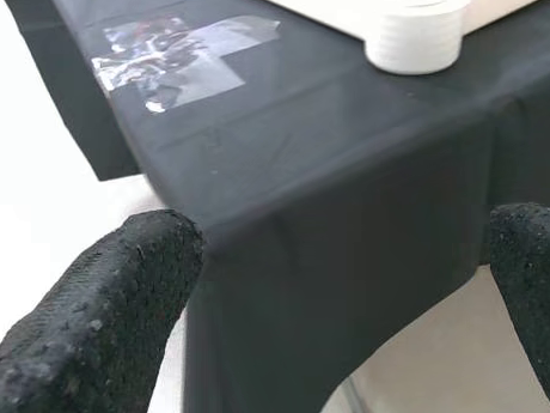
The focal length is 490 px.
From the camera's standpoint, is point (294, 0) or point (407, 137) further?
point (294, 0)

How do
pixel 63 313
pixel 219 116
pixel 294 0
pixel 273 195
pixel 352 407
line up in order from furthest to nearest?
1. pixel 352 407
2. pixel 294 0
3. pixel 219 116
4. pixel 273 195
5. pixel 63 313

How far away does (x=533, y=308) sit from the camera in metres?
0.083

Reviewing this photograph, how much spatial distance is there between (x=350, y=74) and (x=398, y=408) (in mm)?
750

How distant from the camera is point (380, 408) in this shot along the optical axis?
861 mm

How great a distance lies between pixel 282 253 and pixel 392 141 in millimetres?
70

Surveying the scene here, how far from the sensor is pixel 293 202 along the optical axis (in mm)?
200

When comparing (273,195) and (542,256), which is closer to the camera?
(542,256)

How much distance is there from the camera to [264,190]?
20.3 centimetres

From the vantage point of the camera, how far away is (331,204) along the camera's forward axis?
209 mm

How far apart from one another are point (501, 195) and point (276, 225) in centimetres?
13.9

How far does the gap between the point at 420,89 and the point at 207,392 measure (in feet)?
0.598

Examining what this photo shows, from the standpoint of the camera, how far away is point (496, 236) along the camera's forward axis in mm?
98

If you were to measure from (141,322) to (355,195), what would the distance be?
14.9 centimetres

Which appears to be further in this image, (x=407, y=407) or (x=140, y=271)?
(x=407, y=407)

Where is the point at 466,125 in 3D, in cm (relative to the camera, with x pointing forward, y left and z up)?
(22.4, -9.2, 3.9)

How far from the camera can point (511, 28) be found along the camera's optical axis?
28.5cm

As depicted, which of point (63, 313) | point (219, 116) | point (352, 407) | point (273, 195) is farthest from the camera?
point (352, 407)

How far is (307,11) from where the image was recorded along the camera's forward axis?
337mm

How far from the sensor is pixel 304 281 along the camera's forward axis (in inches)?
8.85

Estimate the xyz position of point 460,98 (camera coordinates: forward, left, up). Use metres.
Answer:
(0.235, -0.093, 0.054)

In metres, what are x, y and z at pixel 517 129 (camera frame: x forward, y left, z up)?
(0.241, -0.125, 0.039)

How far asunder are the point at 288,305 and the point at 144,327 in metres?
0.154
